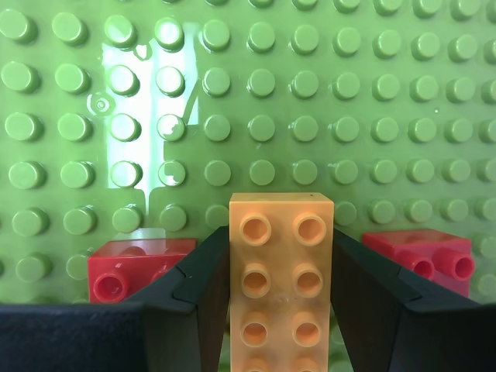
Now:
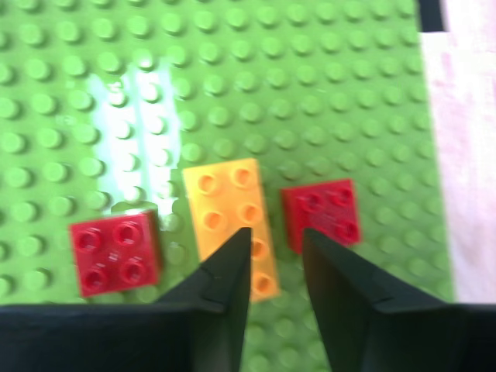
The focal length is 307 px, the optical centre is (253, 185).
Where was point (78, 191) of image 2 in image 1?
[103, 202]
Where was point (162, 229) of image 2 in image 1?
hidden
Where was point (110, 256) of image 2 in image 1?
hidden
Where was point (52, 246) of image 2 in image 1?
[60, 270]
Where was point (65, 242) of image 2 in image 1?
[78, 269]
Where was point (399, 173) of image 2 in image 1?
out of view
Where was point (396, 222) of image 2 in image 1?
out of view
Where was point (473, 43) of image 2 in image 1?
out of view
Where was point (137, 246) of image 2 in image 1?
hidden
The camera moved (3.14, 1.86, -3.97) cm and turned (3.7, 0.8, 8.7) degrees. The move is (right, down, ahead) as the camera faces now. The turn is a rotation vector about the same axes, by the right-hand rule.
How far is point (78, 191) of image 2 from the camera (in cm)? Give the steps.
Match in image 1: (103, 202)
Lens distortion: small
With the camera's turn undone = (103, 202) rotated by (-3.7, -0.8, -8.7) degrees = (102, 245)
Shift in y = 245 - 191 = 54 px
Pixels from centre = 245 - 185 = 60 px
Depth = (focal length * move down - pixels from centre * move ahead) / shift = (307 * 1.86 - 60 * (-3.97)) / 54 = (571.02 - (-238.2)) / 54 = 809.22 / 54 = 15.0 cm
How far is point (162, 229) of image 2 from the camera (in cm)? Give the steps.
Match in image 1: hidden, so can't triangulate
Depth: about 15.2 cm
